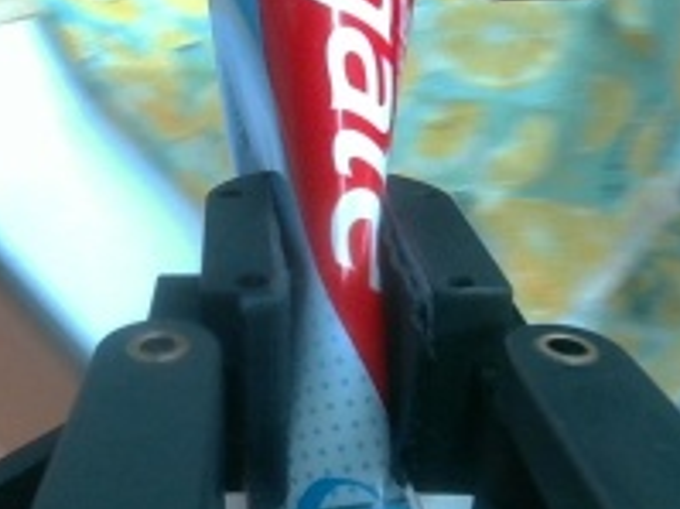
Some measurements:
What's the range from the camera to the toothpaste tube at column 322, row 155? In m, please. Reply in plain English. The toothpaste tube at column 322, row 155 lies at roughly 0.102 metres from the camera.
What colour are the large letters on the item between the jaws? The large letters are white.
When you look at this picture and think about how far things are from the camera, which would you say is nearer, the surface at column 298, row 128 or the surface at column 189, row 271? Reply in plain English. The nearer to the camera, of the surface at column 298, row 128 and the surface at column 189, row 271, is the surface at column 298, row 128.
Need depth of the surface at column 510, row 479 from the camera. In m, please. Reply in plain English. From where the picture was taken, the surface at column 510, row 479 is about 0.080 metres away.
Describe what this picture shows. A dark gripper holds a tube with printed lettering between its jaws, above a fruit-patterned cloth and a pale flat surface.
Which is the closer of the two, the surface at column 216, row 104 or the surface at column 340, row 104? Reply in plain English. Of the surface at column 340, row 104 and the surface at column 216, row 104, the one nearer the lens is the surface at column 340, row 104.
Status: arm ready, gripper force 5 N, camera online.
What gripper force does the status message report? 5 N
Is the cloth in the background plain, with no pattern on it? No, the cloth has a pattern on it.
